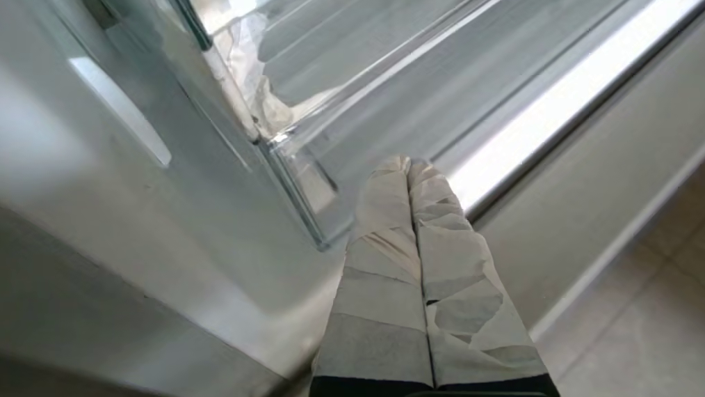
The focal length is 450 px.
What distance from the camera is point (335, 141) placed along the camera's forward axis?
0.178m

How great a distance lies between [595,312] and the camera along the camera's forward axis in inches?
38.96

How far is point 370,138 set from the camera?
18.2cm

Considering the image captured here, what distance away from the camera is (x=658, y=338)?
948 millimetres

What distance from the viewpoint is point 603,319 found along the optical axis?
98.4 centimetres

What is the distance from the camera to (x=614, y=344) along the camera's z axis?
3.136 feet

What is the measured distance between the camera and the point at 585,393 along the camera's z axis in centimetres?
92.0

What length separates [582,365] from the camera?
945mm

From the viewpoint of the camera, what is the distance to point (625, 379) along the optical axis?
921 millimetres
